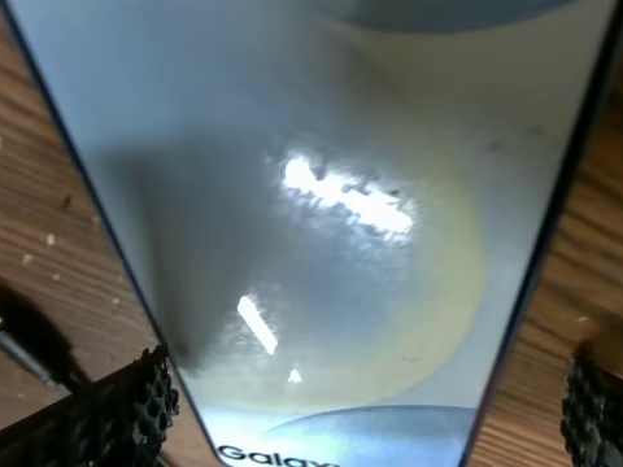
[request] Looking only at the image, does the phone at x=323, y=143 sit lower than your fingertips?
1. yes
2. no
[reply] 2. no
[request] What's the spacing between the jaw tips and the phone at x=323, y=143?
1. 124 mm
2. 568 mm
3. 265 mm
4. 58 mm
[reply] 4. 58 mm
